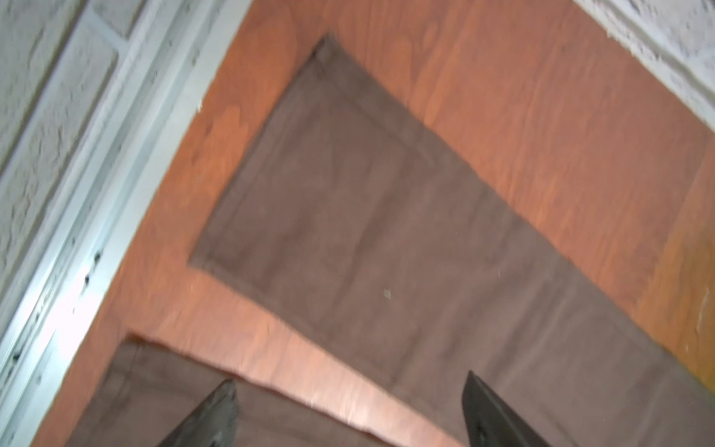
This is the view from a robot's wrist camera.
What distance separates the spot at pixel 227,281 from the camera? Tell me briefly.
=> It's roughly 0.233 m from the lens.
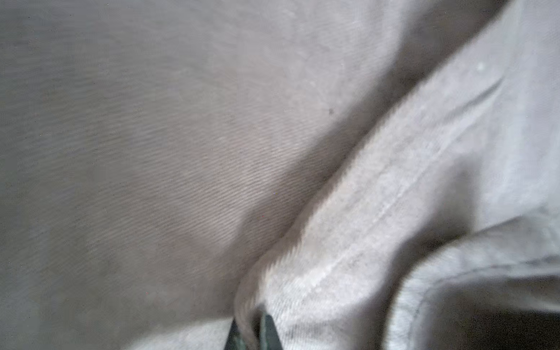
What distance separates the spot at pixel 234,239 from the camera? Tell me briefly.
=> It's roughly 0.098 m from the lens.
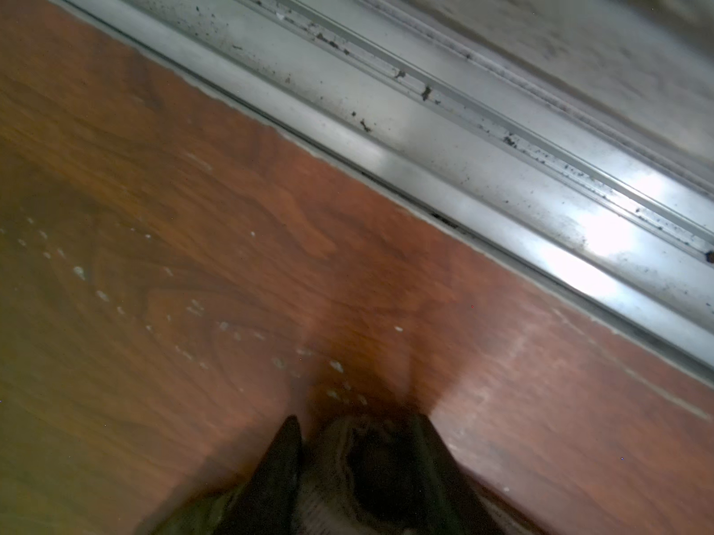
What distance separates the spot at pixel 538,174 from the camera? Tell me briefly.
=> It's roughly 0.098 m from the lens.
